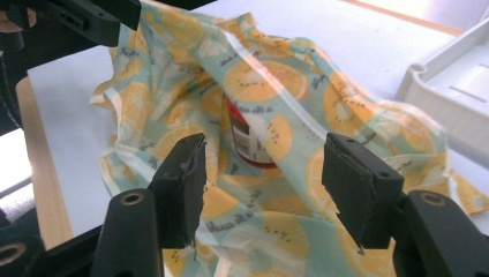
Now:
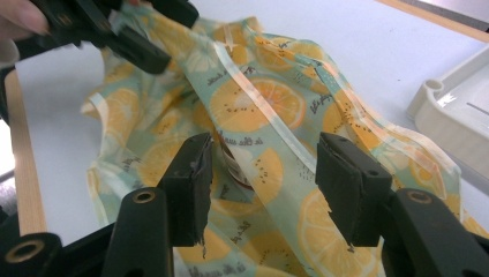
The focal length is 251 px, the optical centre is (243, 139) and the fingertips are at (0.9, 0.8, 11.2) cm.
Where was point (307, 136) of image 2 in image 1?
[311, 107]
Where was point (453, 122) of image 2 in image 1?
[438, 98]
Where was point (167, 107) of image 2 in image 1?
[176, 99]
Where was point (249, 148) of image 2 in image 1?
[261, 115]
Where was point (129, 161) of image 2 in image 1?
[144, 147]
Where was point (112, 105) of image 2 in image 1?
[125, 97]
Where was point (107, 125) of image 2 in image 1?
[121, 114]
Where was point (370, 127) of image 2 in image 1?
[363, 103]
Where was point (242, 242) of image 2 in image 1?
[255, 208]
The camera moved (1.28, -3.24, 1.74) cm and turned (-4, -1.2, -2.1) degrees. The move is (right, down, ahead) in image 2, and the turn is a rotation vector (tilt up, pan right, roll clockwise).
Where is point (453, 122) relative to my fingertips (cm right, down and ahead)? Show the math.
In image 1: (438, 98)
Lens distortion: small
Without the rotation = (438, 98) rotated by (4, 1.2, 2.1) degrees = (451, 86)
Shift in y = 86 - 122 = -36 px
Pixels from centre = 86 - 139 = -53 px
Depth = (focal length * move down - pixels from centre * move ahead) / shift = (251 * (-3.24) - (-53) * 1.74) / (-36) = (-813.24 - (-92.22)) / (-36) = -721.02 / (-36) = 20.0 cm
Right of the camera ≈ 17.0 cm
Down from the camera ≈ -1.3 cm
Offset = (right, down, depth) - fingertips = (17.0, -1.3, 20.0) - (0.9, 0.8, 11.2) = (16.1, -2.1, 8.8) cm
Between the fingers? no
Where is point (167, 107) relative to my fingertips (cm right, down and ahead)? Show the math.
In image 1: (176, 99)
Lens distortion: small
Without the rotation = (176, 99) rotated by (4, 1.2, 2.1) degrees = (183, 79)
Shift in y = 79 - 107 = -28 px
Pixels from centre = 79 - 139 = -60 px
Depth = (focal length * move down - pixels from centre * move ahead) / shift = (251 * (-3.24) - (-60) * 1.74) / (-28) = (-813.24 - (-104.4)) / (-28) = -708.84 / (-28) = 25.3 cm
Right of the camera = (x - centre x) * depth / focal length = (167 - 243) * 25.3 / 251 = -7.7 cm
Down from the camera = (y - centre y) * depth / focal length = (107 - 139) * 25.3 / 251 = -3.2 cm
Offset = (right, down, depth) - fingertips = (-7.7, -3.2, 25.3) - (0.9, 0.8, 11.2) = (-8.6, -4.0, 14.1) cm
Between the fingers? no
